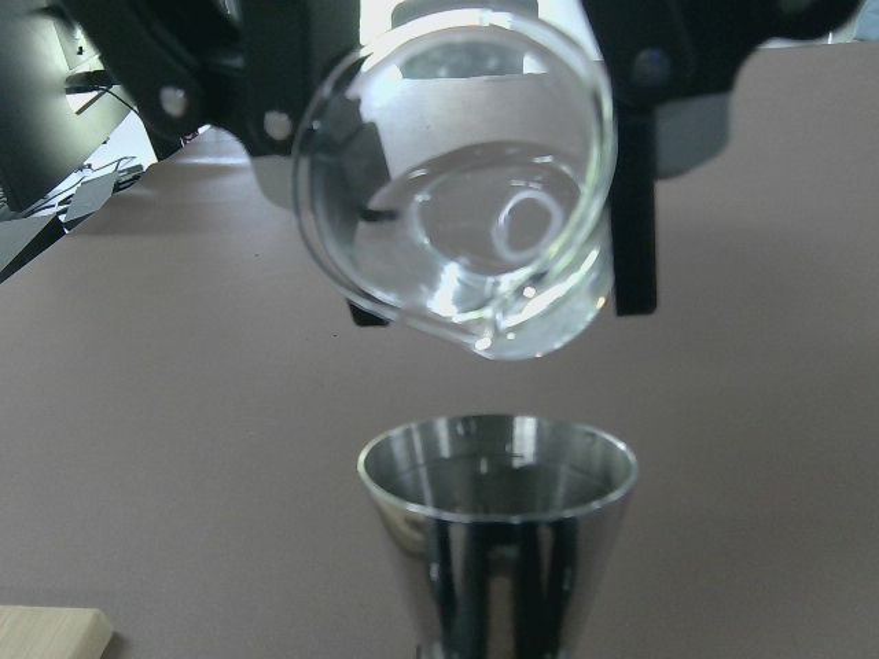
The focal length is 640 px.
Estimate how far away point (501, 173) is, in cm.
13.0
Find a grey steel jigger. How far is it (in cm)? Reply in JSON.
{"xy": [501, 507], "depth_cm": 13.6}
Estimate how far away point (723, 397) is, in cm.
35.8
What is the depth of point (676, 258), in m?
0.491
